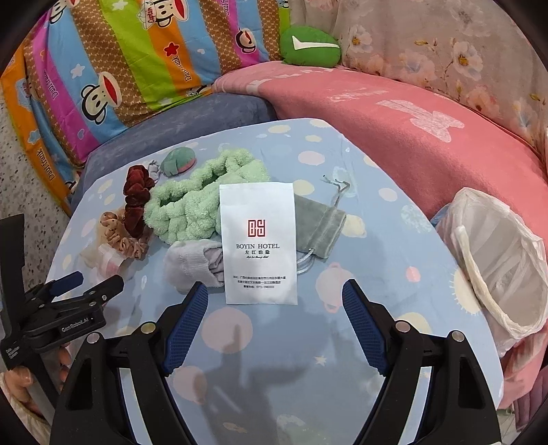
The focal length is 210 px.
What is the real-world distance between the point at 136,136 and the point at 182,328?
2.725 feet

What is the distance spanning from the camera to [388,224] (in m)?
0.234

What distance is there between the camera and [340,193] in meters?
0.275

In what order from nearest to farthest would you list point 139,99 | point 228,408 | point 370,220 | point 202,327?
point 228,408, point 202,327, point 370,220, point 139,99

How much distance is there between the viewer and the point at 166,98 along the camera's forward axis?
2.410 ft

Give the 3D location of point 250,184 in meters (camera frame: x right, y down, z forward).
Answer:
(-0.022, -0.041, 0.188)

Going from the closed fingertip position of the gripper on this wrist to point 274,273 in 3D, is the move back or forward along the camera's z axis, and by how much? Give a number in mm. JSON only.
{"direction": "forward", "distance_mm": 55}

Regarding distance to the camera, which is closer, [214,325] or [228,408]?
[228,408]

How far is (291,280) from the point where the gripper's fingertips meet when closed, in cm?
5.8

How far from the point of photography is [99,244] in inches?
7.67

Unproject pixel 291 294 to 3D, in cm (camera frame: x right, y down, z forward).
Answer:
(1.4, 5.8, 18.6)

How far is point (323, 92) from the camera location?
1.592 feet

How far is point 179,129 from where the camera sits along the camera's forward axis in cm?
56.5

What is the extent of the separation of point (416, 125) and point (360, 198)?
10.55 inches

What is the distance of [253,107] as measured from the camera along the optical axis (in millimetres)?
662

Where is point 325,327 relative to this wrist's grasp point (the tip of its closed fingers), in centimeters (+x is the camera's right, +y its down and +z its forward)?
(4.3, 4.8, 3.9)

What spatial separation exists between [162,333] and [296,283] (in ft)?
0.482

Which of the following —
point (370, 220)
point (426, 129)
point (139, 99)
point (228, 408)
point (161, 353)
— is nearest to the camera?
point (161, 353)

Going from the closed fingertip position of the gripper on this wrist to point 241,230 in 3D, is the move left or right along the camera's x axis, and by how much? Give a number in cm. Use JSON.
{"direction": "left", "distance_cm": 3.1}

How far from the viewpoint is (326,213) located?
238 mm

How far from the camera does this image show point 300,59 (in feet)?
2.917

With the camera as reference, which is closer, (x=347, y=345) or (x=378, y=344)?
(x=378, y=344)

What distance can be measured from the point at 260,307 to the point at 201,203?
0.393 ft

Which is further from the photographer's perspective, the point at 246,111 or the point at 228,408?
the point at 246,111

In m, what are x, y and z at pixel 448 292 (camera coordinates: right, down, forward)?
(0.186, 0.067, 0.165)

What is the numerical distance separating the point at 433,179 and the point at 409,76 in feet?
2.611

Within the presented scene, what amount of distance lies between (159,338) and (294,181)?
269mm
